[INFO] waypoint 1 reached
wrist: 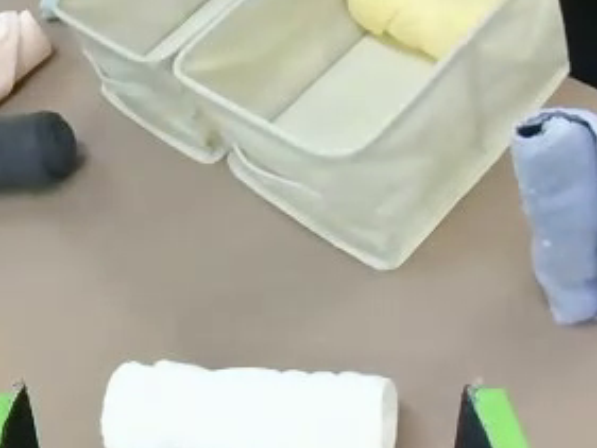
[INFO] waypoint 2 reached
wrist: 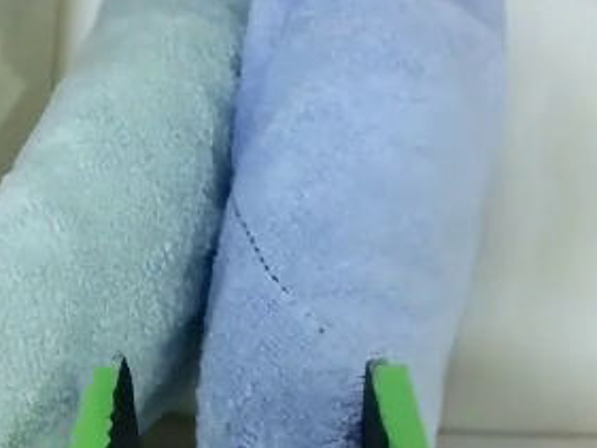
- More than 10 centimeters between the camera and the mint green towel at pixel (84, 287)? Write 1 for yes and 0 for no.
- 1
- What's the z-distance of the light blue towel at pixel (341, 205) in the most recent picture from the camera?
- 17.3 centimeters.
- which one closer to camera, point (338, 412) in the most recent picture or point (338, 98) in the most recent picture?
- Point (338, 412) in the most recent picture.
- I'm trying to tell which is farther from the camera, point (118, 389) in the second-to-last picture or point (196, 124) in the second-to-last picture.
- Point (196, 124) in the second-to-last picture.
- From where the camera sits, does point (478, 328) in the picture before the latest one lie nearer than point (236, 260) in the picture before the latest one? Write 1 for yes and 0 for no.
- 1
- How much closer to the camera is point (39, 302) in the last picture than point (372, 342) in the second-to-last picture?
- 42.3 centimeters.
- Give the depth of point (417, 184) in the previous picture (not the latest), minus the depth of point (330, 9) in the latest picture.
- 39.7 centimeters.
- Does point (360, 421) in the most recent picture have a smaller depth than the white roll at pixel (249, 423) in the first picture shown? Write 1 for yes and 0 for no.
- 1
